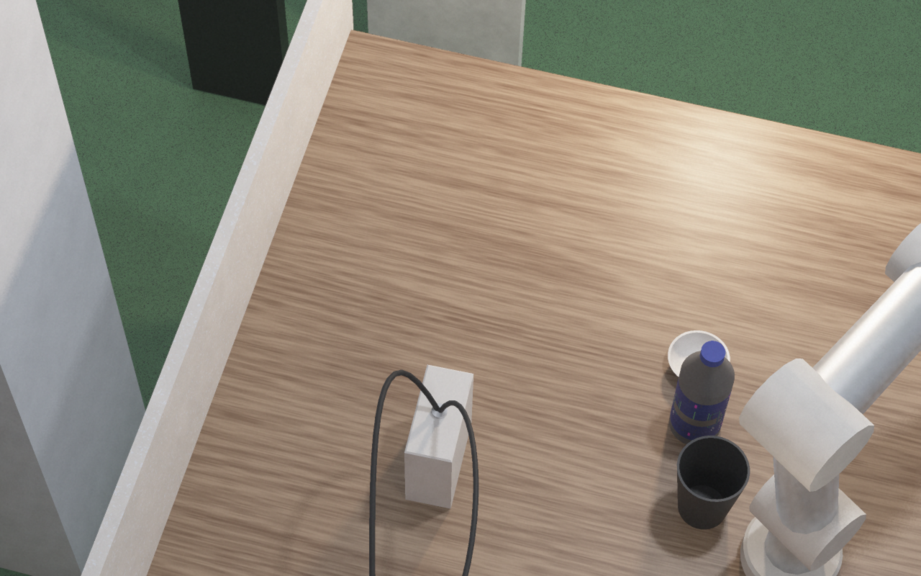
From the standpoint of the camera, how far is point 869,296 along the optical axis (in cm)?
261.5

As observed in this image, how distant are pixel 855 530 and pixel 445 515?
508mm

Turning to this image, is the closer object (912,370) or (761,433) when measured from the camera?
(761,433)

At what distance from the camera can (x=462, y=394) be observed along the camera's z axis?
93.47 inches

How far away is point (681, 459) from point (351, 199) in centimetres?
62.3

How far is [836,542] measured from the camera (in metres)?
2.27

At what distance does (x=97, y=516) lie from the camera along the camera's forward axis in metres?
3.20

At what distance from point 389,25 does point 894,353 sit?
188.0 centimetres

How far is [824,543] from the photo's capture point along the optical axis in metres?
2.24

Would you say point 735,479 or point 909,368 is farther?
point 909,368

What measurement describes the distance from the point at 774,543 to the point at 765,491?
9.4 cm

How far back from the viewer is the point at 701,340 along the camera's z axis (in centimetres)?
256.1

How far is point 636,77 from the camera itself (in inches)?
150.74

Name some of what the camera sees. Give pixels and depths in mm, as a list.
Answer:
- bottle (701, 393): 2379 mm

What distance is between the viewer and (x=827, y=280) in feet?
8.62

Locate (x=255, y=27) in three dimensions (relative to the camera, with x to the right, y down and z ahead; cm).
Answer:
(-38.0, -48.2, 357.0)

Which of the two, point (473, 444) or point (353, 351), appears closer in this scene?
point (473, 444)

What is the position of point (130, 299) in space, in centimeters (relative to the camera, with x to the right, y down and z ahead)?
(-60.6, 2.0, 354.6)
